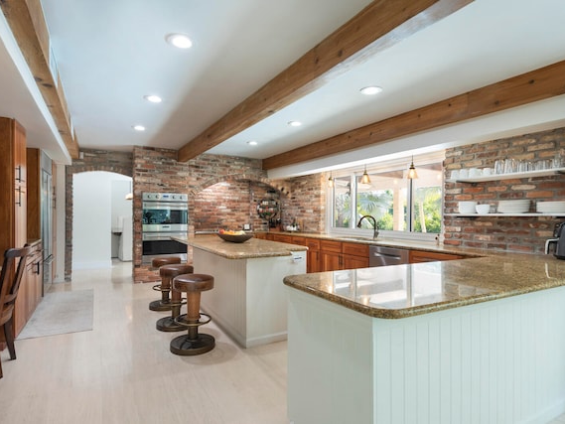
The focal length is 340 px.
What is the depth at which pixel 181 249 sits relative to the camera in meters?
6.41

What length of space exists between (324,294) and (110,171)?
6.03m

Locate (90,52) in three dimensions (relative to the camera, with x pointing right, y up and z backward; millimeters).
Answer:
(-1424, 1189, -2550)

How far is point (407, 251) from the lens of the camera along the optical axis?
396 centimetres

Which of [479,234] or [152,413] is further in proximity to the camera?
[479,234]

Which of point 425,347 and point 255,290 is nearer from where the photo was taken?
point 425,347

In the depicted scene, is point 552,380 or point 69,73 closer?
point 552,380

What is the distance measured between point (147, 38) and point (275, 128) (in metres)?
2.43

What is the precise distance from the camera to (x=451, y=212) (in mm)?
3975

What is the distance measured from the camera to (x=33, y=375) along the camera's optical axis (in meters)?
2.65

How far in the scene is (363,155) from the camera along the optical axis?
14.8 ft

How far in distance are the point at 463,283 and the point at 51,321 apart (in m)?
4.30

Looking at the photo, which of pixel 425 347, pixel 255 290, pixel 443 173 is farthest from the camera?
pixel 443 173

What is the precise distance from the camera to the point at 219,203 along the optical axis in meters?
7.42

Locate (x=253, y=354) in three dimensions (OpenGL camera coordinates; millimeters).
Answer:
(-256, -1277, -3030)

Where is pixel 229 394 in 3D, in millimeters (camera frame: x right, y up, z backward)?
(-364, -1266, -2354)

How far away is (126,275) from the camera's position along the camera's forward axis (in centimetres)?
685

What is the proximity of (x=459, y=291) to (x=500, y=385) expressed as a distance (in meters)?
0.68

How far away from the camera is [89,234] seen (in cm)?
798

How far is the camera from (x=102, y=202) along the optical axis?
8105 mm

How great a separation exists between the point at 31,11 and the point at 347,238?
4.36 meters

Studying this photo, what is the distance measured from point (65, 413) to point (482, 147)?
4315 millimetres

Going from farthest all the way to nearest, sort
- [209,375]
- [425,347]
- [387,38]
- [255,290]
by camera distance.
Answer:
[255,290] → [209,375] → [387,38] → [425,347]
